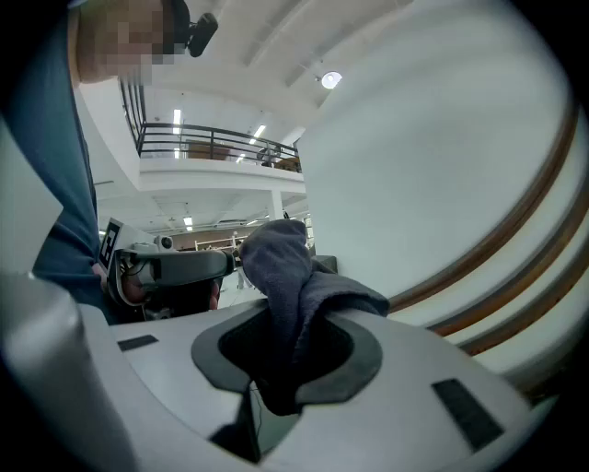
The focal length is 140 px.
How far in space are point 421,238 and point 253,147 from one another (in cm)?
344.2

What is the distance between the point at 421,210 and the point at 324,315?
0.595 meters

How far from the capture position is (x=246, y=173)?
2349mm

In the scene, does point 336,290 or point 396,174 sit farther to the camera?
point 396,174

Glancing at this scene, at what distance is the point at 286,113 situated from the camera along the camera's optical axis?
3647mm

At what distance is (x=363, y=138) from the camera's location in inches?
21.12

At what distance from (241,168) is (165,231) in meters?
4.035

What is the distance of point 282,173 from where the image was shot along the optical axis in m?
2.837

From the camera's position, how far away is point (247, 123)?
3620mm

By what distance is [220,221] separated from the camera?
4428 millimetres

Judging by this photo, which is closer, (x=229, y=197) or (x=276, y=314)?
(x=276, y=314)

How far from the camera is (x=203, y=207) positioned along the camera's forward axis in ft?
10.716

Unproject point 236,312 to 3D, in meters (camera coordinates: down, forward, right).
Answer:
(0.049, 0.076, -0.036)

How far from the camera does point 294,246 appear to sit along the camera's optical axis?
0.114 m

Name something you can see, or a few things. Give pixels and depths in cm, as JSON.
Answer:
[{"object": "cloth", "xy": [287, 268], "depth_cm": 10.1}]

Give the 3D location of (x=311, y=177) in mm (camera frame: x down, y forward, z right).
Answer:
(-331, 791, 101)

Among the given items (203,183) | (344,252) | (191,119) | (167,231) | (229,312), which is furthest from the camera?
(167,231)

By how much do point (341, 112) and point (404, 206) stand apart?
57.3cm
